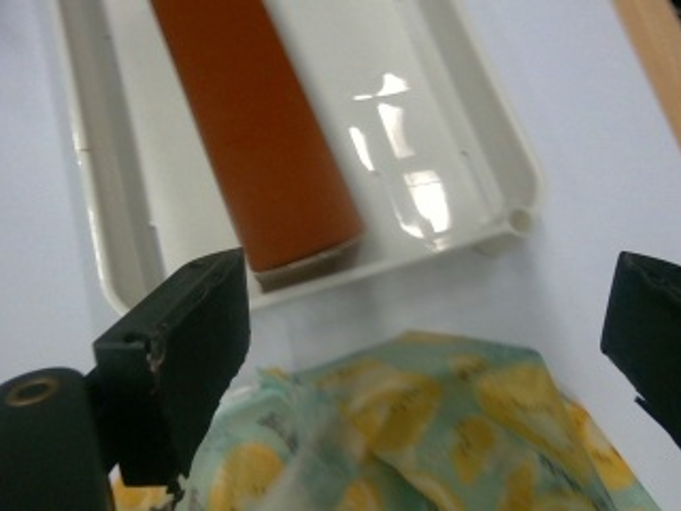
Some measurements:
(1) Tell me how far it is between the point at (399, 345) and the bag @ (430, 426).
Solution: Just about 0.048m.
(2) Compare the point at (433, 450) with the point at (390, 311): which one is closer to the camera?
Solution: I'd say the point at (433, 450).
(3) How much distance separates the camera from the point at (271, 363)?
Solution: 0.225m.
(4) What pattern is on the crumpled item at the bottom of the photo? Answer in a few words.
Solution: Yellow lemon-like shapes on pale green
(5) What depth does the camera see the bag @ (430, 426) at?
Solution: Roughly 0.191m.
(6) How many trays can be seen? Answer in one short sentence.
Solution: There is one tray.
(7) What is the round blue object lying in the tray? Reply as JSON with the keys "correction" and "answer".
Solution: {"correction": "The object in the tray is not round and blue; it is long, straight-edged and reddish-brown.", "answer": "a long reddish-brown box or block"}
